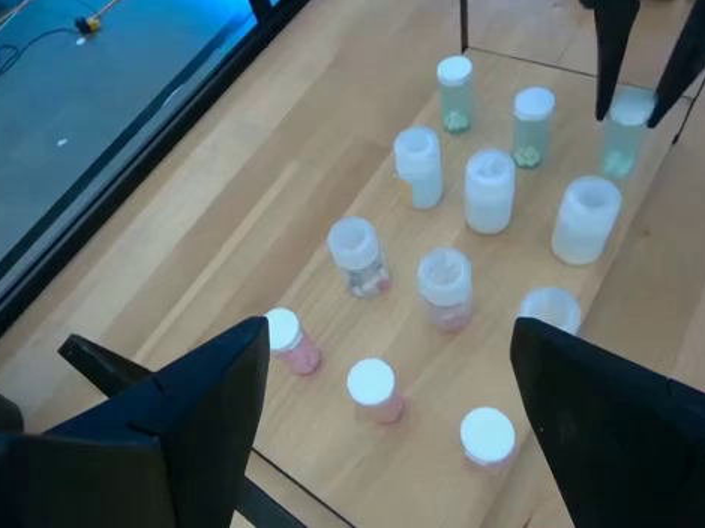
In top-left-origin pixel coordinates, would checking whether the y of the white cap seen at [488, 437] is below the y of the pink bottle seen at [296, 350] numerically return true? No
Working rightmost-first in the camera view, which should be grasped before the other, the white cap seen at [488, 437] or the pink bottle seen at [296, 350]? The white cap
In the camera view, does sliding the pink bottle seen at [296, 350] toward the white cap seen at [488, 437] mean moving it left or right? Right
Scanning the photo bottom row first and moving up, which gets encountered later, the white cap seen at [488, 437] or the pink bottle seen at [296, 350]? The pink bottle
